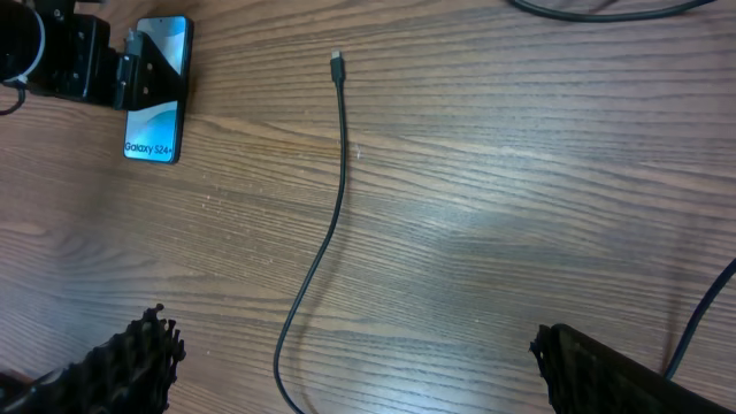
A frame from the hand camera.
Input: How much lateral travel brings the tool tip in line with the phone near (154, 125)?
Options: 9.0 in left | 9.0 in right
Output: 9.0 in left
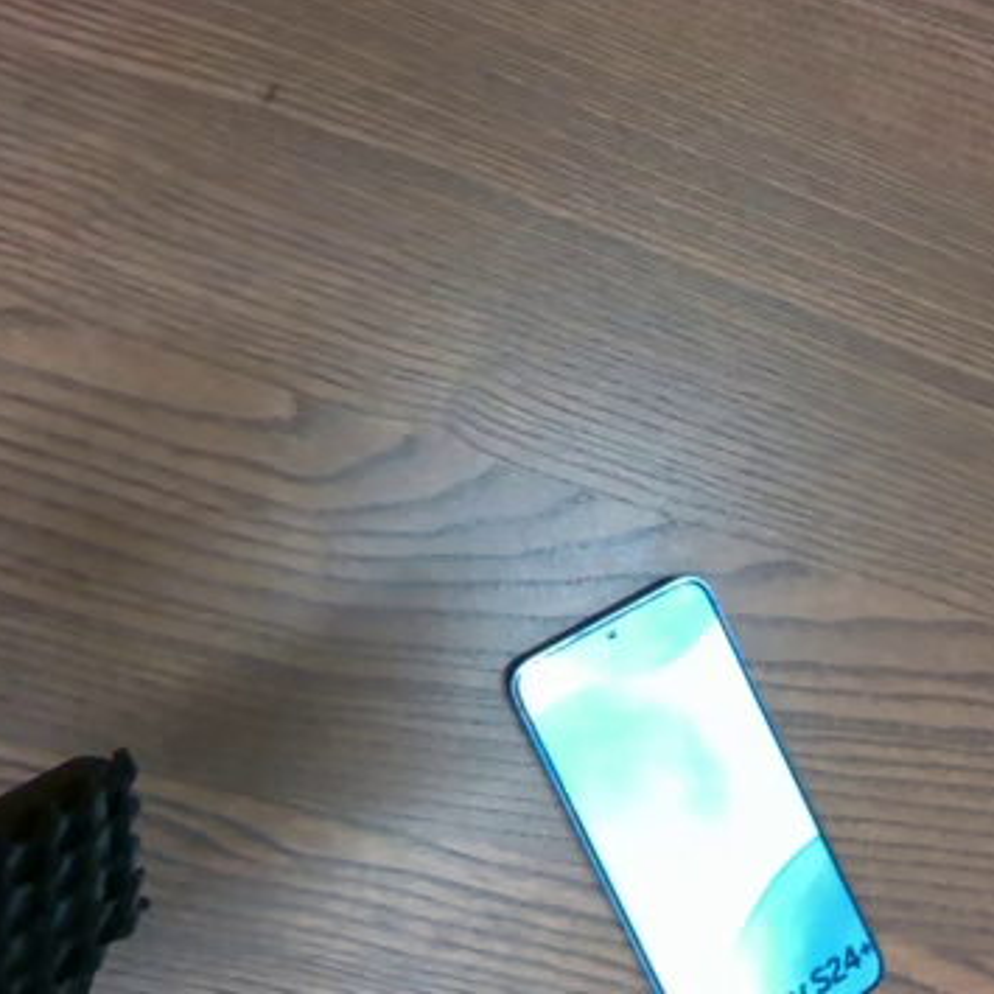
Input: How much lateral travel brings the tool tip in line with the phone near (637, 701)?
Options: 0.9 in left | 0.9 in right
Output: 0.9 in right
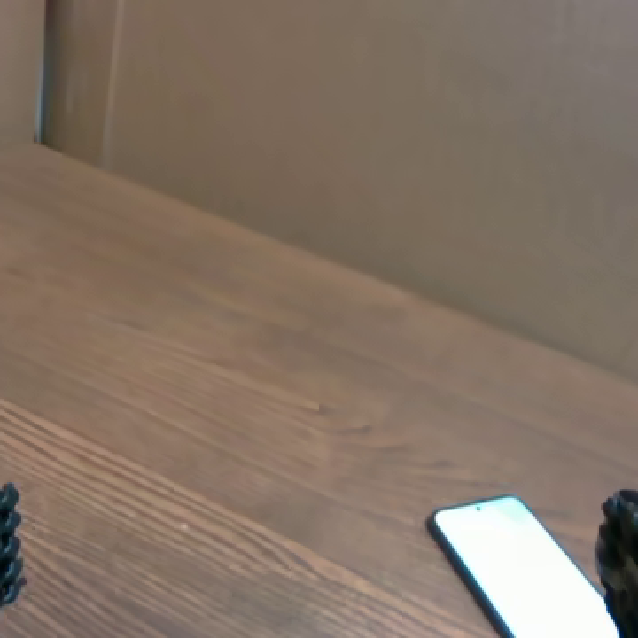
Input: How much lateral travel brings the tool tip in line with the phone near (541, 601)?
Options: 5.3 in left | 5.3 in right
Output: 5.3 in right
